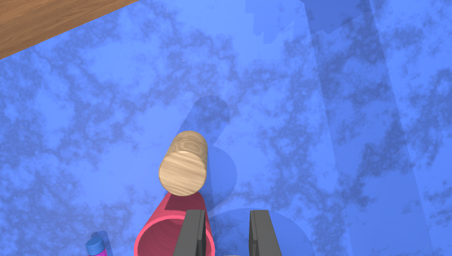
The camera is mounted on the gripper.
You're looking through the wrist camera. How would you move to aim straight at the cup seen at (170, 229)? Report lengths in m. Format: JSON Use signs: + is right and down.
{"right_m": -0.062, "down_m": 0.137}
Camera view: the cylinder seen at (185, 164) left or right of the gripper? Format: JSON
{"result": "left"}
What offset, measured in the gripper's frame, separates the fingertips from the spot at (154, 56)? Report lengths in m. Format: JSON Positive means right and down and forward.
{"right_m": -0.074, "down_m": -0.038, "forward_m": 0.196}
Do you need to move left to be aligned with the spot at (370, 203)? Format: JSON
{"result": false}
gap between jaw tips and the spot at (111, 49)? Report lengths in m. Format: JSON
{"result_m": 0.231}
How far is the cylinder seen at (185, 164) from where the picture was taken? Report lengths in m. Format: JSON
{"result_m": 0.231}
What advance is still needed to bring the fingertips level with the cup seen at (170, 229)? Report lengths in m. Format: JSON
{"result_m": 0.145}
